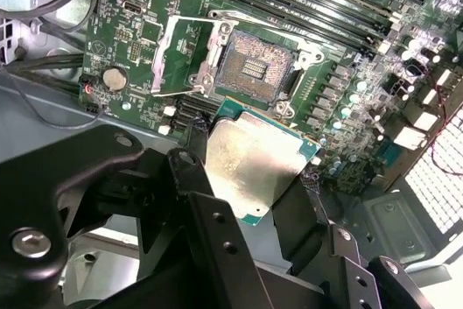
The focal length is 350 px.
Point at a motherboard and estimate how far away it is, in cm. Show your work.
Position in the image: (340, 58)
Endpoints: (86, 84), (457, 84)
Span in pixels = 457 - 86 = 371 px
Physical span ≈ 31.6 cm
Distance from the camera = focal length × physical span / span in pixels = 350 × 31.6 / 371 = 29.8 cm
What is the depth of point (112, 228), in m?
0.219
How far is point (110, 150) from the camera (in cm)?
9.7
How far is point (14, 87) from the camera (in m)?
0.312
